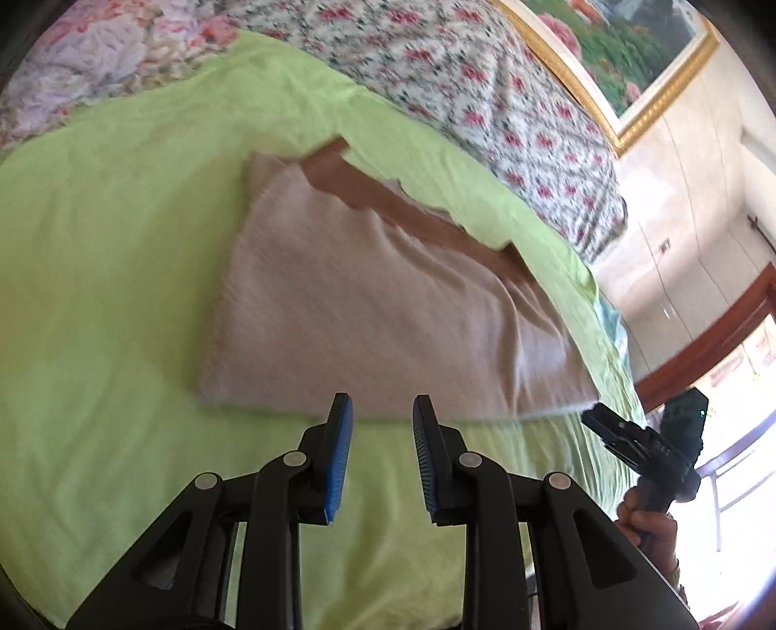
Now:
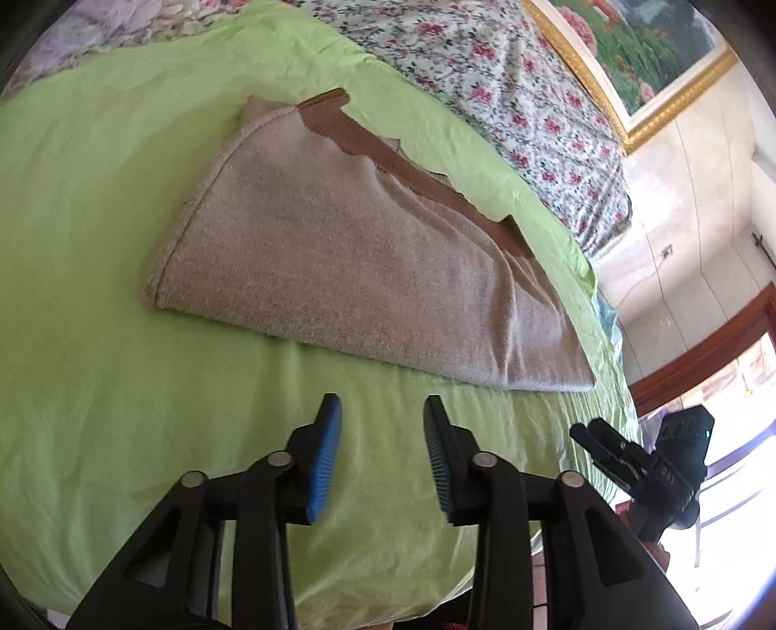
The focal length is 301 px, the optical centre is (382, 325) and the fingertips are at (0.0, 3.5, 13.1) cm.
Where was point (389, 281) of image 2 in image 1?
[408, 349]
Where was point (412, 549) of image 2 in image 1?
[442, 573]
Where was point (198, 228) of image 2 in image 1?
[233, 328]
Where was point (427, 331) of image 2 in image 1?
[445, 388]
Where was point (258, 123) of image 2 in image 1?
[266, 193]
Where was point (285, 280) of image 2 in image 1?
[318, 367]
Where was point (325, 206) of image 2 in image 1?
[342, 279]
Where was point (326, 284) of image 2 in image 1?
[354, 363]
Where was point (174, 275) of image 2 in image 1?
[222, 384]
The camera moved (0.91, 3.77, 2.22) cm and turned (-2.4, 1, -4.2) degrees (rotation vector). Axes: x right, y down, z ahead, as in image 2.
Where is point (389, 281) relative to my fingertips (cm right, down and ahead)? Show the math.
Match in image 1: (408, 349)
Lens distortion: small
Corrected for the turn = (408, 349) rotated by (2.4, -1, 4.2) degrees = (401, 338)
Parallax in y = 338 - 281 = 57 px
Pixels from centre = 338 - 325 = 13 px
Depth = (focal length * move down - pixels from centre * move ahead) / parallax = (301 * 3.77 - 13 * 2.22) / 57 = (1134.77 - 28.86) / 57 = 1105.91 / 57 = 19.4 cm
Right of the camera = (x - centre x) * depth / focal length = (389 - 382) * 19.4 / 301 = 0.5 cm
Down from the camera = (y - centre y) * depth / focal length = (281 - 325) * 19.4 / 301 = -2.8 cm
Offset = (right, down, depth) - fingertips = (0.5, -2.8, 19.4) - (0.0, 3.5, 13.1) = (0.5, -6.3, 6.3) cm
Between the fingers? no
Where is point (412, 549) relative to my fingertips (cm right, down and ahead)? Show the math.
Match in image 1: (442, 573)
Lens distortion: too large to triangulate
Estimated depth ≈ 13.7 cm
Right of the camera ≈ 1.8 cm
Down from the camera ≈ 13.0 cm
Offset = (right, down, depth) - fingertips = (1.8, 13.0, 13.7) - (0.0, 3.5, 13.1) = (1.8, 9.5, 0.6) cm
Between the fingers? no
